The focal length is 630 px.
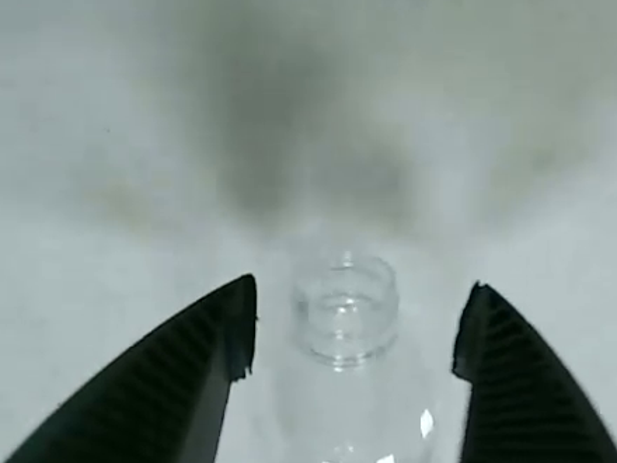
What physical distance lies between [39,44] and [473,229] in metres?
0.104

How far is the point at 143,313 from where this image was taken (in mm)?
160

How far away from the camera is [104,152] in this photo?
13.8 centimetres

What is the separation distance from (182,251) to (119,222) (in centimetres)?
1.6

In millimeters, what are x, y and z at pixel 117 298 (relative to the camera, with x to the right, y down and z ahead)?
(-48, 17, 157)

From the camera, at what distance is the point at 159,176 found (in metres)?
0.142

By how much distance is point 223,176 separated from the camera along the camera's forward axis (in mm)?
143

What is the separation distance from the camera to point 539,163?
146mm

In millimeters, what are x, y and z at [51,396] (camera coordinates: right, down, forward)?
(-71, 45, 173)

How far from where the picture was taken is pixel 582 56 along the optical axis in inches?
5.28

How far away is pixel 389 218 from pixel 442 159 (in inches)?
0.73

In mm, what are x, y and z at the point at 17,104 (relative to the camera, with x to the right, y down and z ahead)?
(-61, -26, 131)

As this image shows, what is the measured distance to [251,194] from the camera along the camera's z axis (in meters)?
0.145

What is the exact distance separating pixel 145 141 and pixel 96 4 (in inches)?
1.14

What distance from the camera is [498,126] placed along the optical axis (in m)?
0.141

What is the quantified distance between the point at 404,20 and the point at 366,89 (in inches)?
0.61

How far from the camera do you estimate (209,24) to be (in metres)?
0.125

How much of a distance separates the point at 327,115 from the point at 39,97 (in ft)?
0.197
